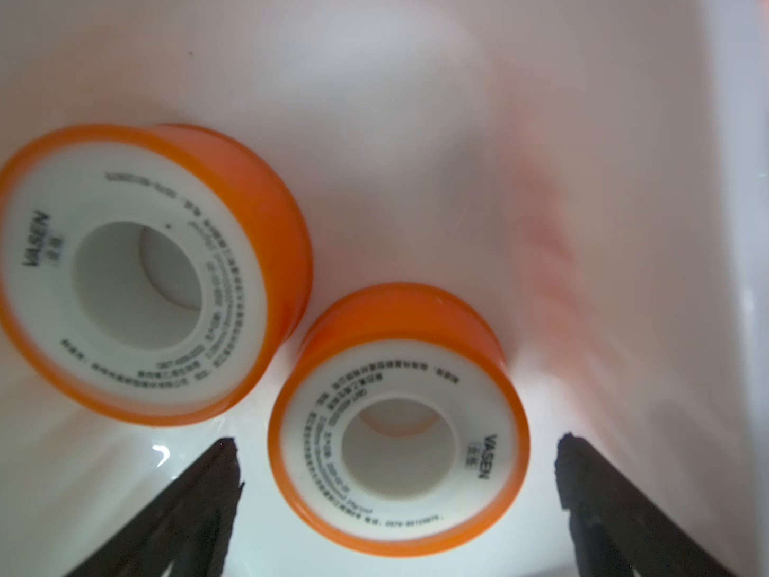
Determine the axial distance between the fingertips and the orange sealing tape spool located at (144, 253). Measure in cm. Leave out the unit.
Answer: 2.5
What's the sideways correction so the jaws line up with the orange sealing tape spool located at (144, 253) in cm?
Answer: left 7.3
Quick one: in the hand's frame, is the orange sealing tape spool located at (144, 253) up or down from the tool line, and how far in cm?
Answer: up 4.4
